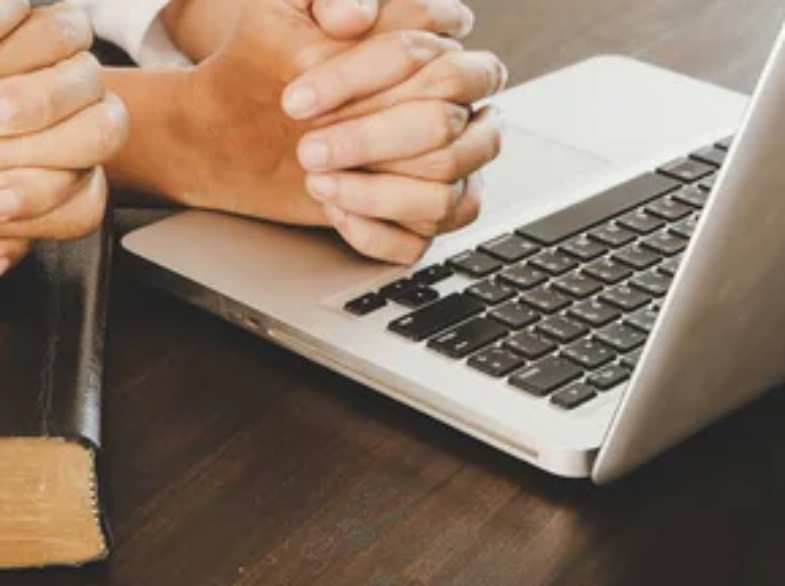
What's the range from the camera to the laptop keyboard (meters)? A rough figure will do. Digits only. 1.17
